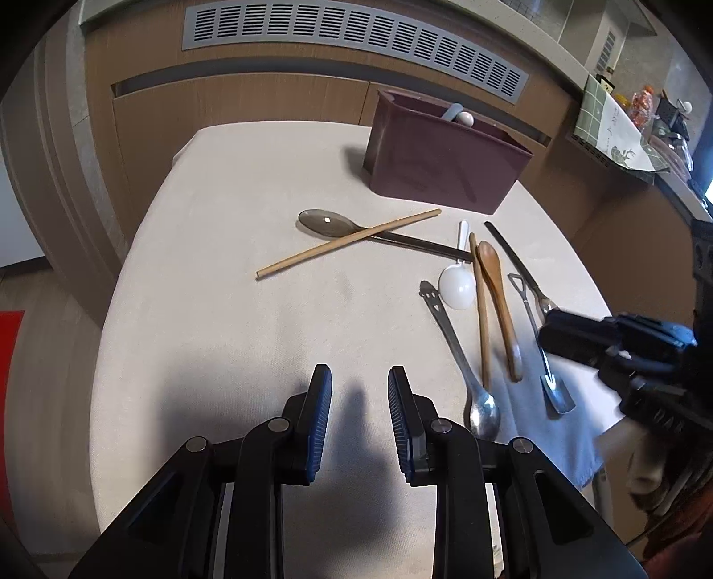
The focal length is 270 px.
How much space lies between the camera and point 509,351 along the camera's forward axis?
197 mm

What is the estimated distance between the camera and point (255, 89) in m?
0.307

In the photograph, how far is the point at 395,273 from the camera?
0.719 feet

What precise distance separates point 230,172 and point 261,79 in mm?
198

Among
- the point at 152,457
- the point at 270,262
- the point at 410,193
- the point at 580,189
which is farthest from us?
the point at 580,189

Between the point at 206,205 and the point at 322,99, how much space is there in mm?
277

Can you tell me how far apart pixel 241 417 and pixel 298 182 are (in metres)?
0.233

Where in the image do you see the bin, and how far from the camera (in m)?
(437, 165), 0.254 m

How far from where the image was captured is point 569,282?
0.946 ft

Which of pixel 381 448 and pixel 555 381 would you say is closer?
pixel 381 448

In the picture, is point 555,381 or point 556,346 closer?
point 556,346

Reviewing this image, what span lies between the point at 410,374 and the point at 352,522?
99 millimetres

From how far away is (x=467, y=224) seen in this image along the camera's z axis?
0.949 ft

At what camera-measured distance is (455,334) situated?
197 mm

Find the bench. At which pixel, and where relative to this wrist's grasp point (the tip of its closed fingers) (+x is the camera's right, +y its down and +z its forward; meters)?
[214, 312], offset (-0.095, -0.027, 0.035)

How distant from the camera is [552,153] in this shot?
0.468 meters

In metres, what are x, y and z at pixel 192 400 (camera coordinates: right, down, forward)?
(-0.095, 0.057, 0.130)

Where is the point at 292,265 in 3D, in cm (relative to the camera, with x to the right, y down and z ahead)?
(-4.9, -2.7, 20.2)

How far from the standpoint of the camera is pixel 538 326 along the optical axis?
0.226 meters
